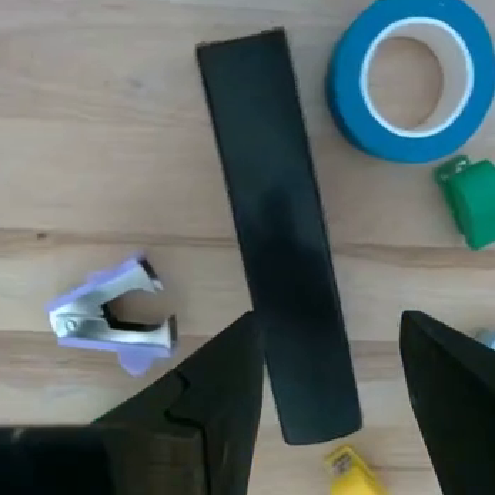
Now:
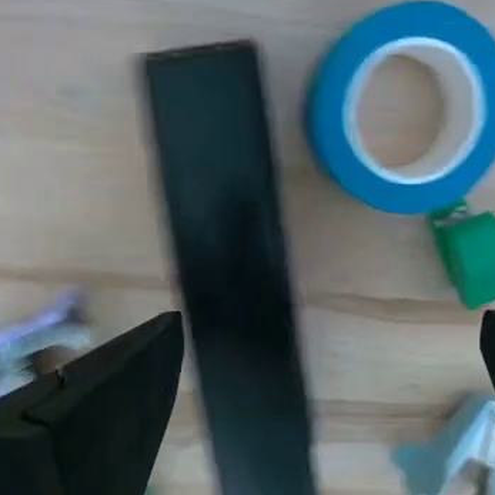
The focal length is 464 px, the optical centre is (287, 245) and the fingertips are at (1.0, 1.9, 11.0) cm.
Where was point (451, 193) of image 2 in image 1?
[452, 144]
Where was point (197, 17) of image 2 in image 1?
[234, 15]
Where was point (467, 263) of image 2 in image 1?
[471, 206]
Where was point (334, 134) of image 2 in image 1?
[353, 103]
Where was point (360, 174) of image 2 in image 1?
[375, 132]
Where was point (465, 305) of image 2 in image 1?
[471, 248]
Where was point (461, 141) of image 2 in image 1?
[457, 102]
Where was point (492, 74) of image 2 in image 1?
[479, 44]
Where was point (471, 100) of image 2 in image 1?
[463, 68]
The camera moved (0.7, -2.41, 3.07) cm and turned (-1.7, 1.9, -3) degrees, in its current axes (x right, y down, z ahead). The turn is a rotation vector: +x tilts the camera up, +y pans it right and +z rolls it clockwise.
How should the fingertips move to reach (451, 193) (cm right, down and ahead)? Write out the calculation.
In image 1: (452, 144)
Lens distortion: small
With the camera's turn undone = (452, 144) rotated by (1.7, -1.9, 3) degrees = (441, 139)
Disparity in y = 139 - 193 = -54 px
Pixels from centre = 139 - 245 = -106 px
Depth = (focal length · move down - pixels from centre · move ahead) / disparity = (464 · (-2.41) - (-106) · 3.07) / (-54) = (-1118.24 - (-325.42)) / (-54) = -792.82 / (-54) = 14.7 cm
Right of the camera = (x - centre x) · depth / focal length = (451 - 287) · 14.7 / 464 = 5.2 cm
Down from the camera = (y - centre y) · depth / focal length = (193 - 245) · 14.7 / 464 = -1.6 cm
Offset = (right, down, depth) - fingertips = (5.2, -1.6, 14.7) - (1.0, 1.9, 11.0) = (4.2, -3.5, 3.7) cm
Would the fingertips close on that exact spot? no
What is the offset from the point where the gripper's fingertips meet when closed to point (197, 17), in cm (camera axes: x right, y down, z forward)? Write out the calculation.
In image 1: (234, 15)
Lens distortion: small
With the camera's turn undone = (234, 15) rotated by (1.7, -1.9, 3) degrees = (230, -6)
Disparity in x = 230 - 197 = 33 px
Pixels from centre = 230 - 287 = -57 px
Depth = (focal length · move right - pixels from centre · move ahead) / disparity = (464 · 0.7 - (-57) · 3.07) / 33 = (324.8 - (-174.99)) / 33 = 499.79 / 33 = 15.1 cm
Right of the camera = (x - centre x) · depth / focal length = (197 - 287) · 15.1 / 464 = -2.9 cm
Down from the camera = (y - centre y) · depth / focal length = (17 - 245) · 15.1 / 464 = -7.4 cm
Offset = (right, down, depth) - fingertips = (-2.9, -7.4, 15.1) - (1.0, 1.9, 11.0) = (-3.9, -9.3, 4.1) cm
Would the fingertips close on that exact spot? no
